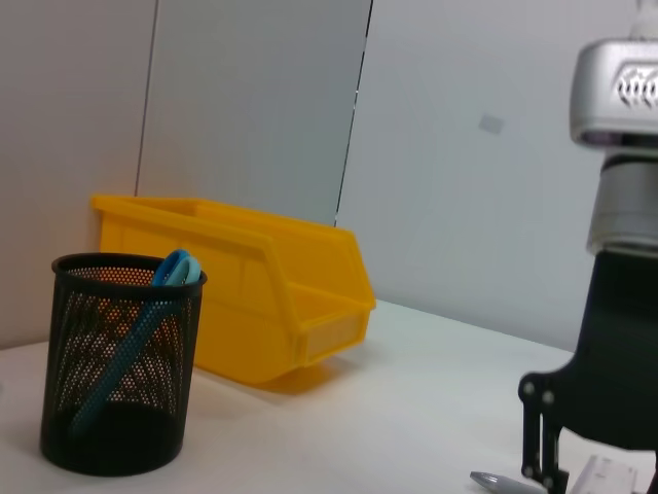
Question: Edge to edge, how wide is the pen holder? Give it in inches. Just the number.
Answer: 2.9

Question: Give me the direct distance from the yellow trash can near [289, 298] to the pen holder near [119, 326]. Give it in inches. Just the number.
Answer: 5.8

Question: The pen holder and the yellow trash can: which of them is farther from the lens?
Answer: yellow trash can

